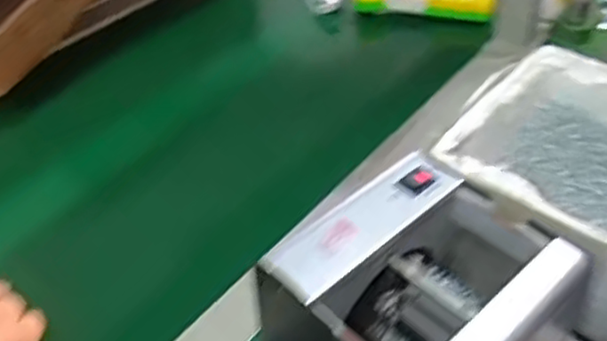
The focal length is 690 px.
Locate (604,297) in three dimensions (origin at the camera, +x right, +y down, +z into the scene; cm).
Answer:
(19.6, 8.2, 44.5)

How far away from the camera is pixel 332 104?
122.4cm

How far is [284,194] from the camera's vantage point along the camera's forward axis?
128.2 cm

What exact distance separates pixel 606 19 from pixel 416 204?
0.530 metres

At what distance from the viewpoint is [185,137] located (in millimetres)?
1214

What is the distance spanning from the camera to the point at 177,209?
124.8 centimetres

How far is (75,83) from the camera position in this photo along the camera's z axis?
3.597ft

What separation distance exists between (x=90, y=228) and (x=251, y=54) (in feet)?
1.298

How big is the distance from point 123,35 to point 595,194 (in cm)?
78.2

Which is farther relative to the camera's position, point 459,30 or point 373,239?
point 459,30

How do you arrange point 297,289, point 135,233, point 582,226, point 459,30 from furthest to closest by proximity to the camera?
point 135,233
point 459,30
point 582,226
point 297,289

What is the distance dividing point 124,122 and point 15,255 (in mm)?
263

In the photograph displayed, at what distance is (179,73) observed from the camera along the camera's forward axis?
1159 millimetres

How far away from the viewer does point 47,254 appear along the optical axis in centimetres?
113.5

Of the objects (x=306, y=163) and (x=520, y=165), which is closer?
(x=520, y=165)

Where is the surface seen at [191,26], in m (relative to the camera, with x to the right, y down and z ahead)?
(-0.183, -0.237, 1.123)

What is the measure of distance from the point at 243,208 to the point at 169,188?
139 millimetres

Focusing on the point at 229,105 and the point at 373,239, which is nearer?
the point at 373,239

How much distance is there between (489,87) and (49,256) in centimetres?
84.2

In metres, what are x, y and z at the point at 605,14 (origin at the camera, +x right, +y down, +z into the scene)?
(0.352, -0.181, 0.772)

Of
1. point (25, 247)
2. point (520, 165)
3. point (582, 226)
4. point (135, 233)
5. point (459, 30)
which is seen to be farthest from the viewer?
point (135, 233)

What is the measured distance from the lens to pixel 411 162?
40.2 cm

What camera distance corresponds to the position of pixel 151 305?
1.242 m
